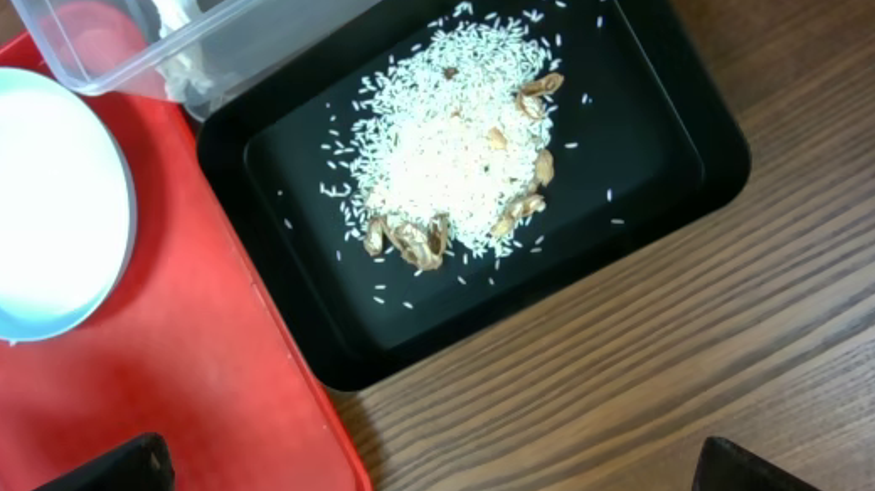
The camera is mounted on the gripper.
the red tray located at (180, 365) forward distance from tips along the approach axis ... 244 millimetres.
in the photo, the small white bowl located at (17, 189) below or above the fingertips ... Above.
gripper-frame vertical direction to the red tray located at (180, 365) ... Down.
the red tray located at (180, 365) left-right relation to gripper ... Left.
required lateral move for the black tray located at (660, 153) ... Right.
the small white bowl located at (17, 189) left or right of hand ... Left.
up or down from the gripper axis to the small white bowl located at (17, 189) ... Down.
